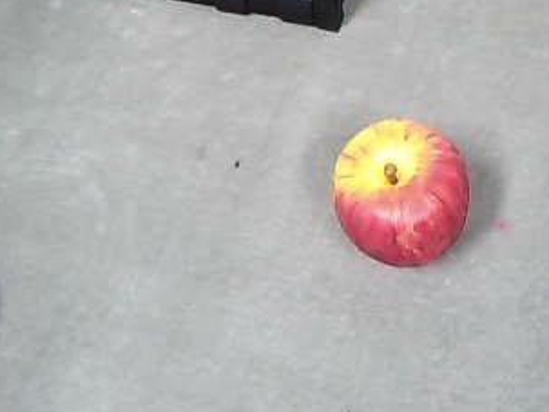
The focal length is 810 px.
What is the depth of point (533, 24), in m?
0.524
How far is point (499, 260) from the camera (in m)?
0.435
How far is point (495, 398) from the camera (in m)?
0.394
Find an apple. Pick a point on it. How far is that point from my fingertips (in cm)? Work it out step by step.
Where the fingertips would meet: pixel (296, 284), depth ≈ 13.4 cm
Apple: pixel (401, 193), depth ≈ 39.7 cm
Ahead = object depth - fingertip depth = 39.7 - 13.4 = 26.3 cm
Right of the fingertips ≈ 5.1 cm
Down from the fingertips ≈ 0.7 cm
Distance = √(ahead² + right² + down²) = √(26.3² + 5.1² + 0.7²) = 26.8 cm
